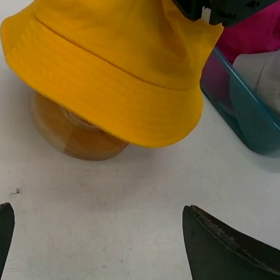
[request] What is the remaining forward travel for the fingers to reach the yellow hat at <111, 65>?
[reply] 17.2 cm.
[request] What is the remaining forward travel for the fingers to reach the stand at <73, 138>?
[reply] 20.7 cm.
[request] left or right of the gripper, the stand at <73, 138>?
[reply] Left.
